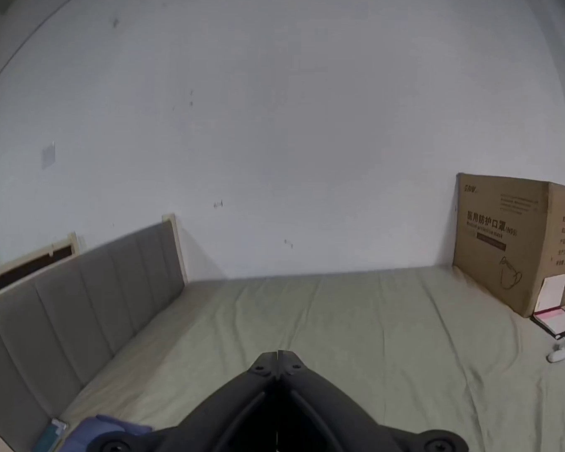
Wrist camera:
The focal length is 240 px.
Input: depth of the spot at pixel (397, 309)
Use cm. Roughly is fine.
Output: about 75 centimetres
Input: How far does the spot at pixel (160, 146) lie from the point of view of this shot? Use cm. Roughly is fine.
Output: about 111 centimetres
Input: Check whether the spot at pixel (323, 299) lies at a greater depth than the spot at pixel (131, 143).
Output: nope
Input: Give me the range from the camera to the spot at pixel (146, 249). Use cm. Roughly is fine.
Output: about 88 centimetres
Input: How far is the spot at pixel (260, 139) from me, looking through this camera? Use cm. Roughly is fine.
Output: about 107 centimetres
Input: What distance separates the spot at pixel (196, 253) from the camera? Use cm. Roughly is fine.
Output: about 120 centimetres
